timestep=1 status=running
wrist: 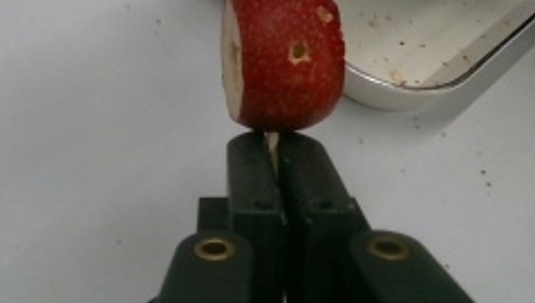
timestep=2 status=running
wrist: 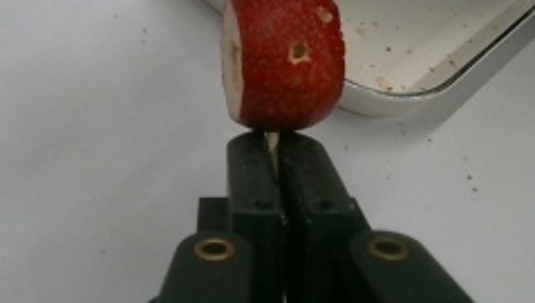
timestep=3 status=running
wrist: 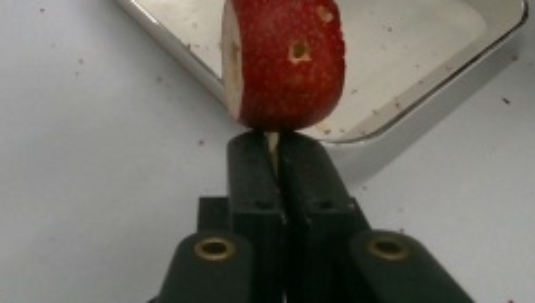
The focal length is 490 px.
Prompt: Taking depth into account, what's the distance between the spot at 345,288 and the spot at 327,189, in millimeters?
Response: 17

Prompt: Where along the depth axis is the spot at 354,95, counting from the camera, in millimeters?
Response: 189

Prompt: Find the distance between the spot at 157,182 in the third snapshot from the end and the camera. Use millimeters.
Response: 146

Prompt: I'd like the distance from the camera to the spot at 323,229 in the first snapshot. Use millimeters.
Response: 75

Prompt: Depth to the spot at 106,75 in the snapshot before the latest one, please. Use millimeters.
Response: 170

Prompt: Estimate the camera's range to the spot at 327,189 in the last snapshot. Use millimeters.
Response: 82

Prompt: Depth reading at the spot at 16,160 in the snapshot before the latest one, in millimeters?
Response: 145

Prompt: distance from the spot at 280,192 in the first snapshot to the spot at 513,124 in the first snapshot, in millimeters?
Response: 130

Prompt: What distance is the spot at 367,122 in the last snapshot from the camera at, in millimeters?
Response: 182

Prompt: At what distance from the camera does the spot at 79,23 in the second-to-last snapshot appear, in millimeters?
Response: 183

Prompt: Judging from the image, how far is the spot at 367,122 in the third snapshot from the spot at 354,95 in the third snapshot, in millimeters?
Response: 13

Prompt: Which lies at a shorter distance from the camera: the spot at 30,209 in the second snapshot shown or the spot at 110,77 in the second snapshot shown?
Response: spot at 30,209 in the second snapshot shown

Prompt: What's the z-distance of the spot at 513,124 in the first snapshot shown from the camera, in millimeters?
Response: 186

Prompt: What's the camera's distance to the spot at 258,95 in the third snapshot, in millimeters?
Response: 87

